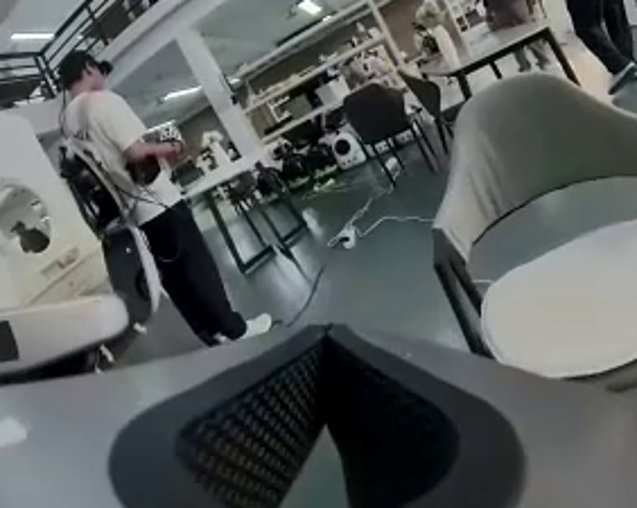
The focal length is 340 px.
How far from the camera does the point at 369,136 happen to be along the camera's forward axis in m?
2.336

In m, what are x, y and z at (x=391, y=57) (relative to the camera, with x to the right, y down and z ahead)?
(0.812, -2.133, 3.259)

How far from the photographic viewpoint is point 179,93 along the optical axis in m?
4.889

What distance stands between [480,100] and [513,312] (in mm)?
442

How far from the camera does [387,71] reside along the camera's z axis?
10.757ft

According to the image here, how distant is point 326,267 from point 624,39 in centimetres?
289.4

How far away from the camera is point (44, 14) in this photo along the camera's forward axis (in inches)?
140.22

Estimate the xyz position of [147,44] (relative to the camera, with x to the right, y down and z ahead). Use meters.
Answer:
(-2.255, -2.551, 3.555)

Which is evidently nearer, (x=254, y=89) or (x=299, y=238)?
(x=299, y=238)

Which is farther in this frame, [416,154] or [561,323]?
[416,154]

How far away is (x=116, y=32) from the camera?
368.5cm

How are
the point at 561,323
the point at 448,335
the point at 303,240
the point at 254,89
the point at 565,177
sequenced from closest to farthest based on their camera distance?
the point at 561,323
the point at 565,177
the point at 448,335
the point at 303,240
the point at 254,89

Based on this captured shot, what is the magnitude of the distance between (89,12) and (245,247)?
419.2cm

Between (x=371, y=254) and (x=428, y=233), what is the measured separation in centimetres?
34.9

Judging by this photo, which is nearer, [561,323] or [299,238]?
[561,323]

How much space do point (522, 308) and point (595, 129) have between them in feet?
1.246

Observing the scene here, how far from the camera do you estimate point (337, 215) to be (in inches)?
108.03

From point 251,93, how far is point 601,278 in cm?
419.7

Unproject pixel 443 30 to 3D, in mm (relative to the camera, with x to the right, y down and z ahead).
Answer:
(622, -1070, 1357)

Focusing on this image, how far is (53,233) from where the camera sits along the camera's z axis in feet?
8.031

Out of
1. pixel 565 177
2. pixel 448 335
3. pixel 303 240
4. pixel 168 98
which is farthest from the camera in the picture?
pixel 168 98

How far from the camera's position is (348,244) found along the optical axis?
2.185 m

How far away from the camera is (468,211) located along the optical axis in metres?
0.654
